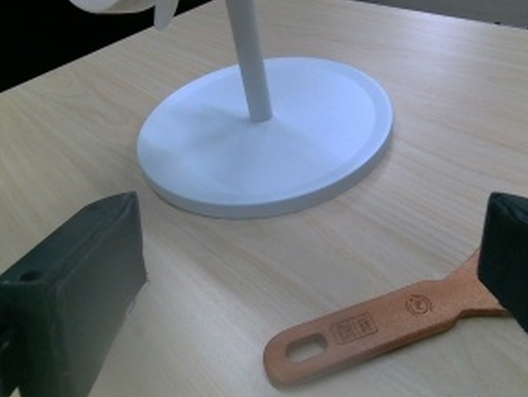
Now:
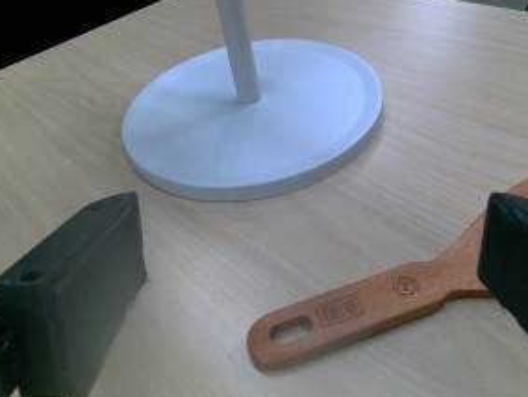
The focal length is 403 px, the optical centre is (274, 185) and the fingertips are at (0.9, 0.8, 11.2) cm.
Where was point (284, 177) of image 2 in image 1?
[297, 195]
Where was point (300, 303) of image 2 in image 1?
[315, 320]
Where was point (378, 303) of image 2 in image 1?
[392, 321]
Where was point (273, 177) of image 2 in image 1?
[286, 194]
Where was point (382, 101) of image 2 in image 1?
[392, 119]
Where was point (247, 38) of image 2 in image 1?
[259, 54]
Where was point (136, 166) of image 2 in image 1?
[151, 182]
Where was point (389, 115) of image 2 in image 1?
[399, 134]
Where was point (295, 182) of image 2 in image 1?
[307, 200]
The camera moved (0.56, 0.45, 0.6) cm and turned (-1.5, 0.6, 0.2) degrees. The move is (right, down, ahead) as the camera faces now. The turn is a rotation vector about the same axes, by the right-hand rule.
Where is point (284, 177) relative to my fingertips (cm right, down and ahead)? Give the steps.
Same point in image 1: (297, 195)
Lens distortion: small
Without the rotation = (297, 195) rotated by (1.5, -0.6, -0.2) degrees = (293, 184)
Shift in x = 293 - 284 = 9 px, too small to triangulate
Depth ~ 24.7 cm
Right of the camera = (x - centre x) * depth / focal length = (284 - 274) * 24.7 / 403 = 0.6 cm
Down from the camera = (y - centre y) * depth / focal length = (177 - 185) * 24.7 / 403 = -0.5 cm
From the fingertips = (right, down, depth) - fingertips = (0.6, -0.5, 24.7) - (0.9, 0.8, 11.2) = (-0.3, -1.3, 13.5) cm
Between the fingers? no
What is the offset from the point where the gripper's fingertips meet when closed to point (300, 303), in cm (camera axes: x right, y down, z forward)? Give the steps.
Same point in image 1: (315, 320)
Lens distortion: small, but the point shifts too little to triangulate reliably
Depth ~ 18.7 cm
Right of the camera = (x - centre x) * depth / focal length = (300 - 274) * 18.7 / 403 = 1.2 cm
Down from the camera = (y - centre y) * depth / focal length = (303 - 185) * 18.7 / 403 = 5.5 cm
From the fingertips = (right, down, depth) - fingertips = (1.2, 5.5, 18.7) - (0.9, 0.8, 11.2) = (0.3, 4.7, 7.5) cm
Between the fingers? no
